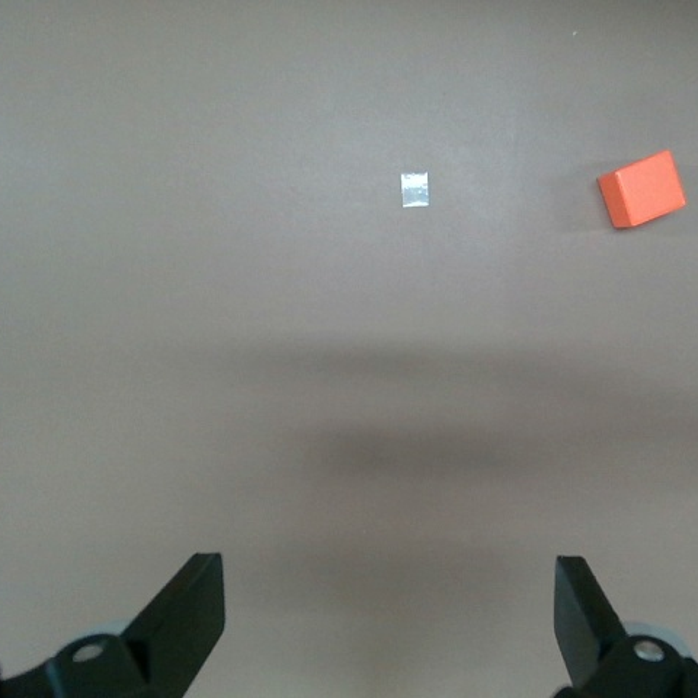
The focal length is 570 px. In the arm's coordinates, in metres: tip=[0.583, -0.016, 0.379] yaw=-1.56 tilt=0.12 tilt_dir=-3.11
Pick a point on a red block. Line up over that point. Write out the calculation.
Red block: pixel (643, 189)
Spot straight below the gripper: (414, 335)
Gap right in the picture ~ 0.195 m
Gap up in the picture ~ 0.130 m
Picture right, in the arm's axes = (cos(yaw), sin(yaw)) = (cos(-1.56), sin(-1.56)) = (0.011, -1.000)
Picture up, in the arm's axes = (-sin(yaw), cos(yaw)) = (1.000, 0.011)
Move = gap right * picture right + gap up * picture up = 0.195 * (0.011, -1.000) + 0.130 * (1.000, 0.011) = (0.132, -0.194) m
Target = tip + move = (0.583, -0.016) + (0.132, -0.194) = (0.715, -0.210) m
Length of the move = sqrt(0.132**2 + (-0.194)**2) = 0.235 m
Lined up before the move (within 0.02 m)? 0.235 >= 0.02, so no
